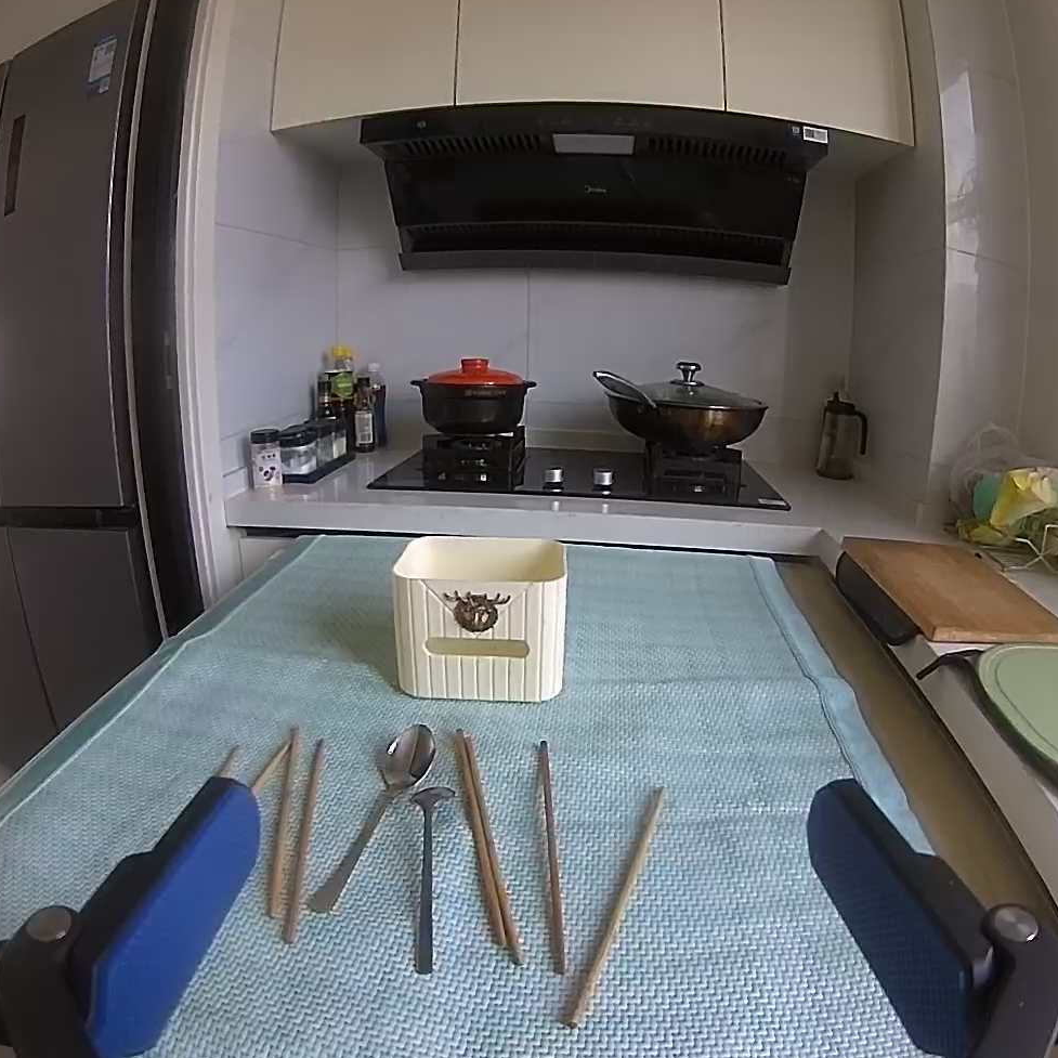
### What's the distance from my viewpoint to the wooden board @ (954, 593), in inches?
26.9

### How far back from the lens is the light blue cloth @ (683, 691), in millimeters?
647

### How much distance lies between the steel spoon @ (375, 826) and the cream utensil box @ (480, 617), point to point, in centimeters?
21.5

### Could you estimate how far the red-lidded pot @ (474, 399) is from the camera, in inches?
48.6

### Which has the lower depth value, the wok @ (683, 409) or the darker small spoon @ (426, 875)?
darker small spoon

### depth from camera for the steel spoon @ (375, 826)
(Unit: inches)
18.1

